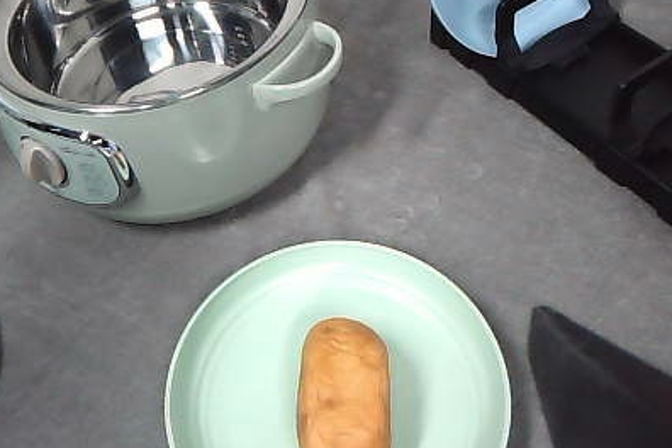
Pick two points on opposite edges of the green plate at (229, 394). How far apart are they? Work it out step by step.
Real span ≈ 19.8 cm
Opposite edges: (165, 400), (508, 400)
Apparent span = 508 − 165 = 343 px
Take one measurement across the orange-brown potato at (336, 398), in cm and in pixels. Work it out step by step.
Real span ≈ 4.8 cm
Opposite edges: (299, 398), (389, 398)
Apparent span = 389 − 299 = 90 px
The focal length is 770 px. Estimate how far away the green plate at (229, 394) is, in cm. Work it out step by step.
Depth = focal length × real span ÷ apparent span = 770 × 19.8 ÷ 343 = 44.4 cm
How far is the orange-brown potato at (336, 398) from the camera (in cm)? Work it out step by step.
Depth = focal length × real span ÷ apparent span = 770 × 4.8 ÷ 90 = 41.1 cm
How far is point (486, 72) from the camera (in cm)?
62.5
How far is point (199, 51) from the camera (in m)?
0.640
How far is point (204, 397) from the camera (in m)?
0.469
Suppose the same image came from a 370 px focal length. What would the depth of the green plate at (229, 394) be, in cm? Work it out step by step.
Depth = focal length × real span ÷ apparent span = 370 × 19.8 ÷ 343 = 21.4 cm
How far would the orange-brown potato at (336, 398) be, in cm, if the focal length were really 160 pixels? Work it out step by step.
Depth = focal length × real span ÷ apparent span = 160 × 4.8 ÷ 90 = 8.5 cm
